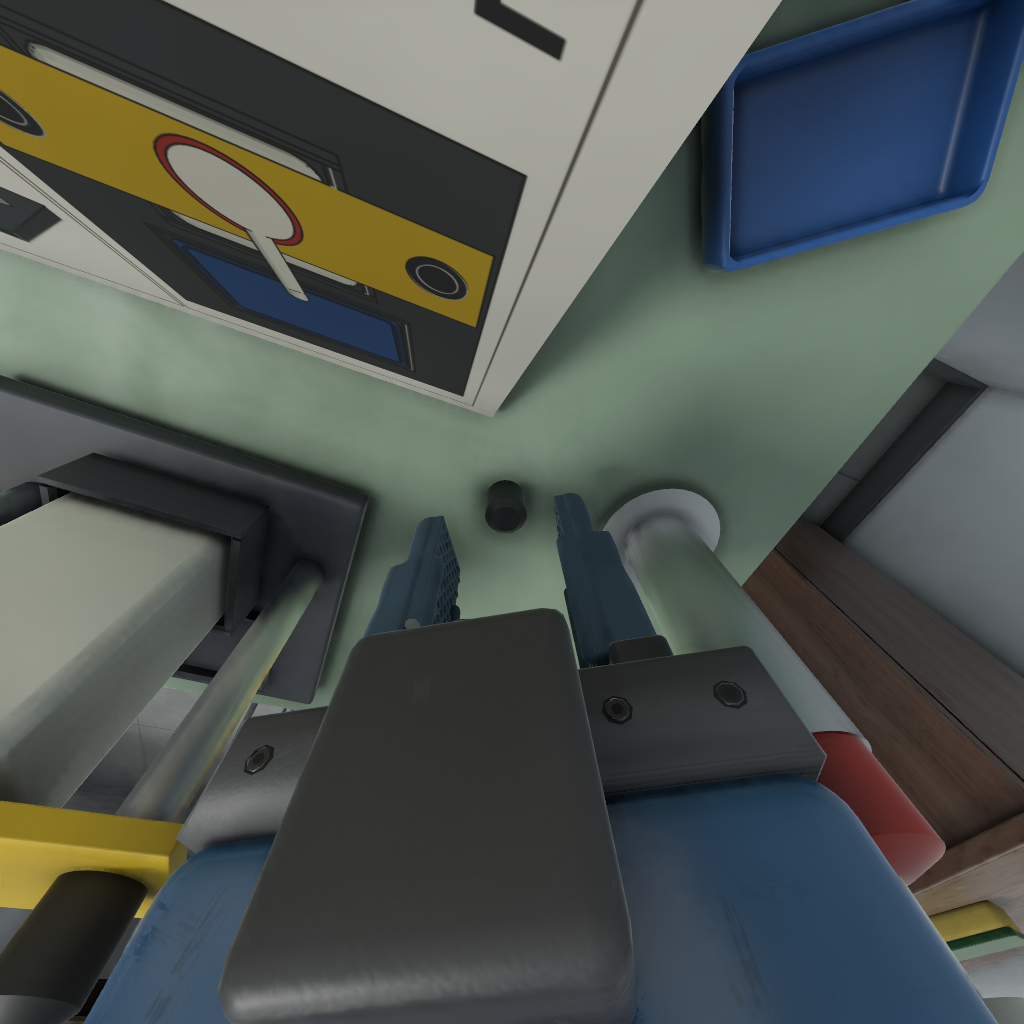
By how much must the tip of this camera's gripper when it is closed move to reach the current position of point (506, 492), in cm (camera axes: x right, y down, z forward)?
(0.1, -1.7, 1.0)

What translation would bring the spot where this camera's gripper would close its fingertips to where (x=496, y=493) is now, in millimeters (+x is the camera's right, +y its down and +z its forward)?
(-4, -17, 12)

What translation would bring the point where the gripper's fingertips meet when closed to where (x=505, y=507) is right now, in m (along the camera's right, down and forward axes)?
(0.000, -0.011, 0.006)

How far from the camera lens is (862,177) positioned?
0.126 meters

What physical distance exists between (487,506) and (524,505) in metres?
0.016

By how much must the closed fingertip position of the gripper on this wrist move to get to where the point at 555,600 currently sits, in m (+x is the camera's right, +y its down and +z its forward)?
(0.027, 0.040, 0.059)

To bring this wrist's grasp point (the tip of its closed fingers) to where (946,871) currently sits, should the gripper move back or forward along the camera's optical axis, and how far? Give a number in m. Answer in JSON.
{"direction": "forward", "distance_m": 0.302}

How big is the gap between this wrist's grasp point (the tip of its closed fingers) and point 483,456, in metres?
0.038

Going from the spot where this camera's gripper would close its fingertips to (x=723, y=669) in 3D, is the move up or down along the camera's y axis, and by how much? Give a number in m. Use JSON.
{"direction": "down", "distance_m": 0.017}

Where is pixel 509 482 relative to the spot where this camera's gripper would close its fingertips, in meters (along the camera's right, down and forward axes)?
(0.002, -0.023, 0.020)

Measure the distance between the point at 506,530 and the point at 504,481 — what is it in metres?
0.024

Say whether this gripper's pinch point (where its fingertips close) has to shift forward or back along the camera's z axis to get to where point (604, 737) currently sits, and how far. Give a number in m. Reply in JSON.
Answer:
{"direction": "back", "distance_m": 0.099}

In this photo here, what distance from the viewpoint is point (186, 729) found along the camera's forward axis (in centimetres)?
11.2

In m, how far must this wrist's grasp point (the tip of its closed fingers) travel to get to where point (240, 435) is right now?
0.119

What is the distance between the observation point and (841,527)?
1.110m

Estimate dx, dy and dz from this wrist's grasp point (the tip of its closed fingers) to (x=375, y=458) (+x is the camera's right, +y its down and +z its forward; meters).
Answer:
(-0.057, -0.033, 0.014)

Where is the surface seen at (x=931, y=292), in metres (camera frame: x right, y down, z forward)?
(0.158, -0.083, 0.147)

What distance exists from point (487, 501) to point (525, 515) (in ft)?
0.059

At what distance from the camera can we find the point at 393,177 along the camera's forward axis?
5.2 centimetres

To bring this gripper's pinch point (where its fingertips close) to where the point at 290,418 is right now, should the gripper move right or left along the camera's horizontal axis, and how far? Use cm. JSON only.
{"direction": "left", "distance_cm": 8.9}
